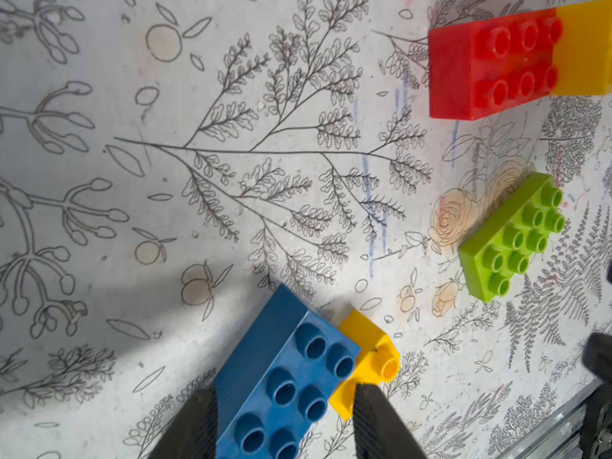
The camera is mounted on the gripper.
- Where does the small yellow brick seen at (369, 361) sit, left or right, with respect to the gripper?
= right
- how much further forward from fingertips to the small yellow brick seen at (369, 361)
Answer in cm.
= 3.1
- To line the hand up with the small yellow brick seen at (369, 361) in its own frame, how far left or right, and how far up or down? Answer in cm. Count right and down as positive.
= (3.2, 2.2)
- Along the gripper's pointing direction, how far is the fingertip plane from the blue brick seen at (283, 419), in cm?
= 1.3
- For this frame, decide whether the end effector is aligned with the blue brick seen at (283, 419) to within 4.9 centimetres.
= Yes
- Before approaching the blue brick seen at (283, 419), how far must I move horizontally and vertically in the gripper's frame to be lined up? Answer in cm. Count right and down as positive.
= (0.1, 2.7)
